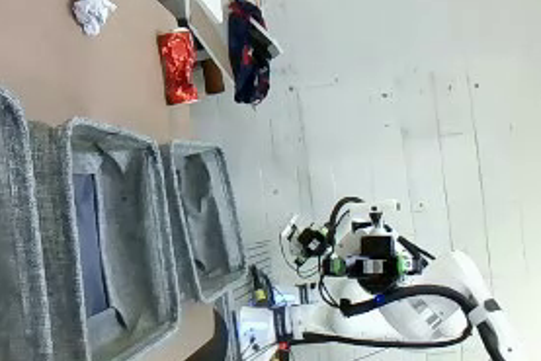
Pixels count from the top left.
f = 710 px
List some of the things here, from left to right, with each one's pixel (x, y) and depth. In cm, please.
1. red snack bag: [176, 47]; 112.9 cm
2. gray fabric basket: [208, 237]; 115.3 cm

